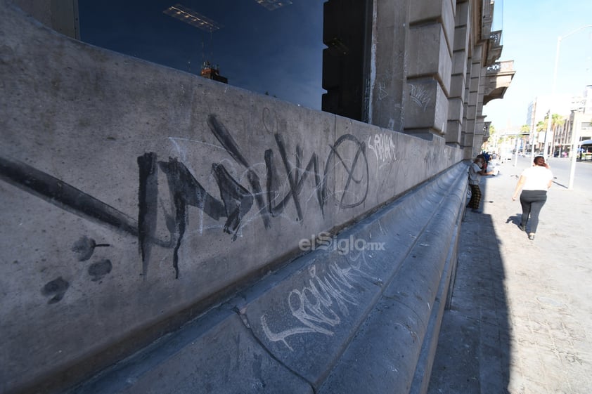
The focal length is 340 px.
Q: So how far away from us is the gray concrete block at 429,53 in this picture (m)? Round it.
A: roughly 4.2 m
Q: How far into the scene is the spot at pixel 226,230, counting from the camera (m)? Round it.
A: roughly 1.4 m
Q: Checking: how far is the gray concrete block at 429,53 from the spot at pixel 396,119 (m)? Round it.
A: roughly 0.9 m
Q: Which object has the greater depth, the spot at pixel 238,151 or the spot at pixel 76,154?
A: the spot at pixel 238,151
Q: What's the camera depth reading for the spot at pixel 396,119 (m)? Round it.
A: roughly 4.5 m
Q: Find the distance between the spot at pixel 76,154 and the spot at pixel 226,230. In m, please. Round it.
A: roughly 0.6 m
